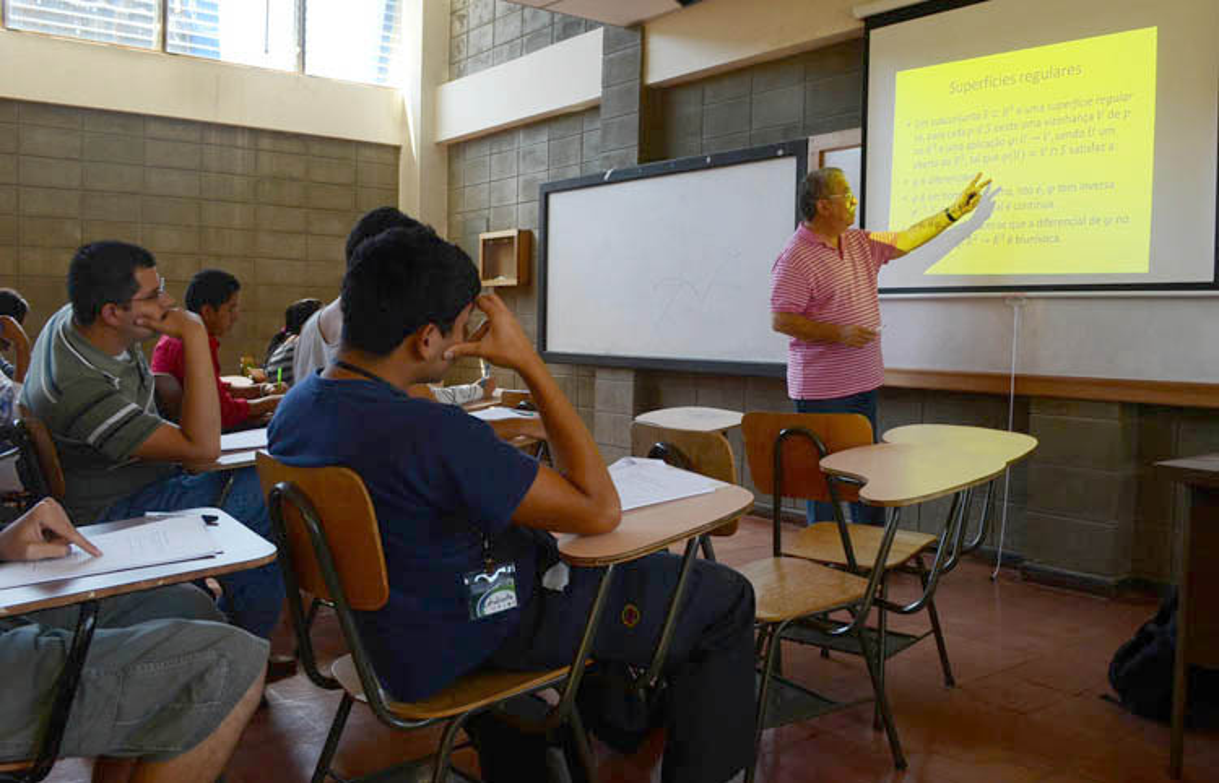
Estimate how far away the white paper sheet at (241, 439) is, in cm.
259.9
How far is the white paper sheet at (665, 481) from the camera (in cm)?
175.5
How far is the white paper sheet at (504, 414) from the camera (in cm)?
298.0
